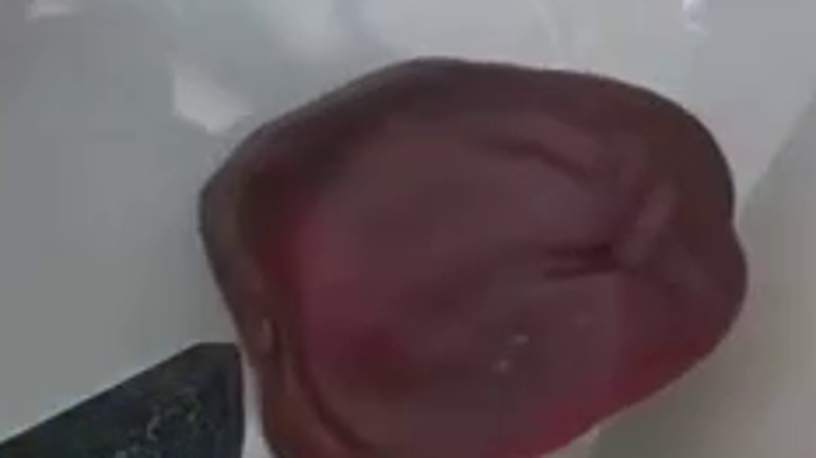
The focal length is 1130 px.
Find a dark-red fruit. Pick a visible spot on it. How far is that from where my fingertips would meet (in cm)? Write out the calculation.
Where the fingertips would meet: at (599, 386), depth ~ 10.9 cm
Dark-red fruit: at (471, 274), depth ~ 13.6 cm
Ahead = object depth - fingertip depth = 13.6 - 10.9 = 2.7 cm
Right of the fingertips ~ -1.3 cm
Down from the fingertips ~ -0.9 cm
Straight-line distance = sqrt(ahead**2 + right**2 + down**2) = sqrt(2.7**2 + (-1.3)**2 + (-0.9)**2) = 3.1 cm
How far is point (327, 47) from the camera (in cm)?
18.0
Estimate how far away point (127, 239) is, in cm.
17.3
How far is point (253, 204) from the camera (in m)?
0.141
